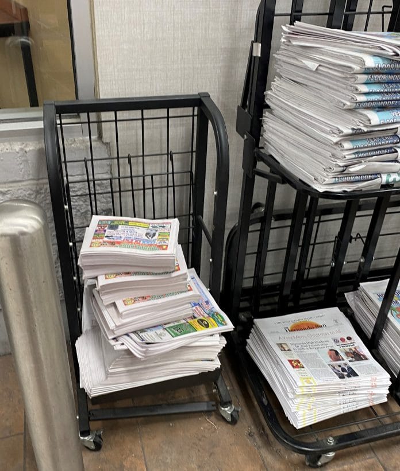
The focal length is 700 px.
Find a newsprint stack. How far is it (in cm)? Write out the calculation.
Position in the image: (143, 308)
Edge pixels: (124, 217), (158, 381)
Apparent size = √((158 - 124)² + (381 - 217)²) = 167 px
True size ≈ 47.1 cm
Distance from the camera = focal length × true size / apparent size = 700 × 47.1 / 167 = 197.4 cm
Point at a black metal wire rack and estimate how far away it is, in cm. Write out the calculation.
Position in the image: (141, 187)
Edge pixels: (135, 98), (144, 414)
Apparent size = √((144 - 135)² + (414 - 98)²) = 316 px
True size ≈ 95.6 cm
Distance from the camera = focal length × true size / apparent size = 700 × 95.6 / 316 = 211.8 cm
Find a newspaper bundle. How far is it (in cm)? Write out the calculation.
Position in the image: (148, 343)
Edge pixels: (78, 358), (232, 326)
Apparent size = √((232 - 78)² + (358 - 326)²) = 157 px
True size ≈ 45.3 cm
Distance from the camera = focal length × true size / apparent size = 700 × 45.3 / 157 = 202.0 cm
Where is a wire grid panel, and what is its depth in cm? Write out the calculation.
Position in the image: (130, 170)
Edge pixels: (68, 203), (193, 136)
Apparent size = √((193 - 68)² + (203 - 136)²) = 142 px
True size ≈ 43.9 cm
Distance from the camera = focal length × true size / apparent size = 700 × 43.9 / 142 = 216.4 cm
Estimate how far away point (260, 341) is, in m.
2.260
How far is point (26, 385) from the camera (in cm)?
124.1
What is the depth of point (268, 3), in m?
1.815
